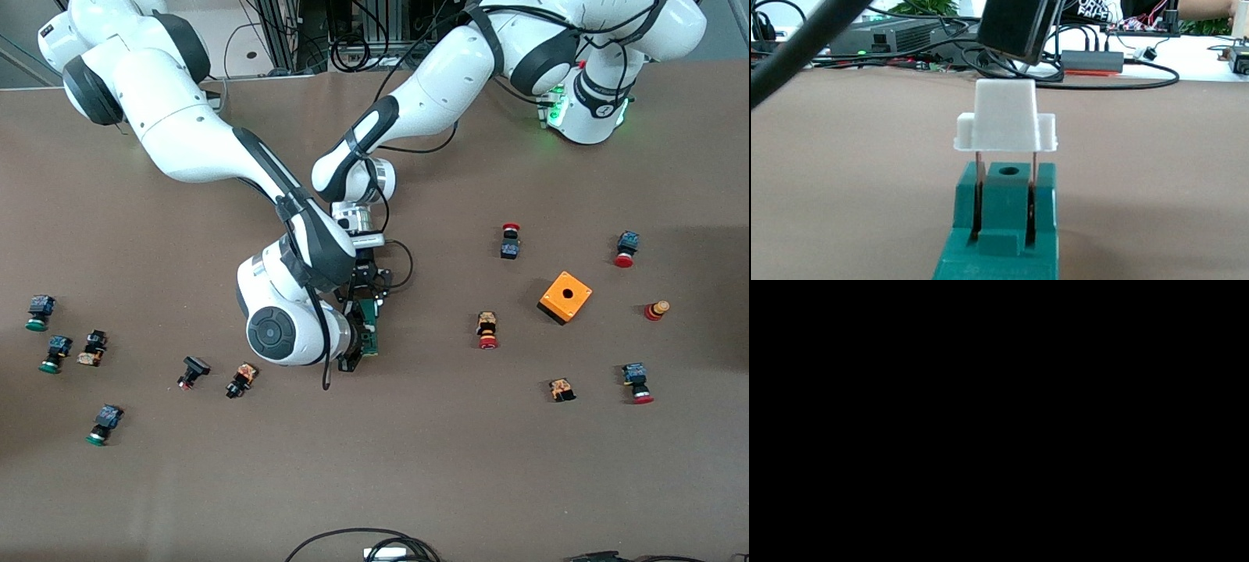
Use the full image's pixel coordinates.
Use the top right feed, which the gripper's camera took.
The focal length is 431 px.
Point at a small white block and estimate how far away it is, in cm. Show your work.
Location: (1003, 117)
Opposite edges: (960, 115), (1053, 115)
Span in the image = 1053 − 960 = 93 px
True span ≈ 3.8 cm
Distance from the camera = focal length × true span ÷ span in the image = 431 × 3.8 ÷ 93 = 17.6 cm
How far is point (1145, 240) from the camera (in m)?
0.23
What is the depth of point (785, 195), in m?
0.27
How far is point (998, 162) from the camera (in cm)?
19.7
